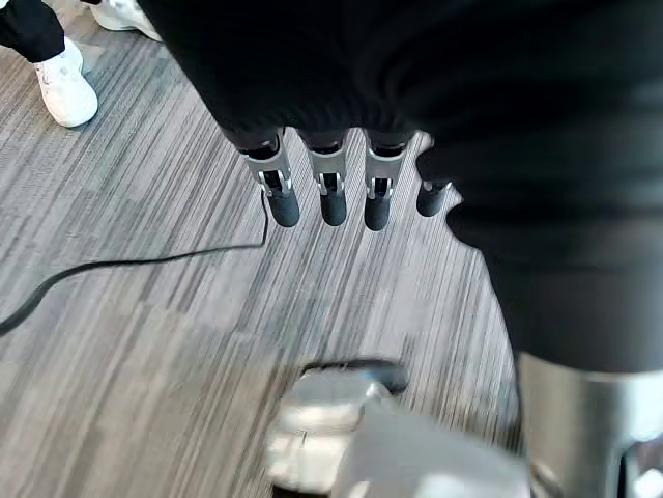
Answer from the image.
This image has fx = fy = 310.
Say whether point (255, 129) is located less than 0.039 metres from the camera that shot this.

no

Locate a white shoe and estimate the distance from the camera (metres).

(67, 89), 0.706 metres

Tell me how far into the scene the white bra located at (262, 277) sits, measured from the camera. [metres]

not in view

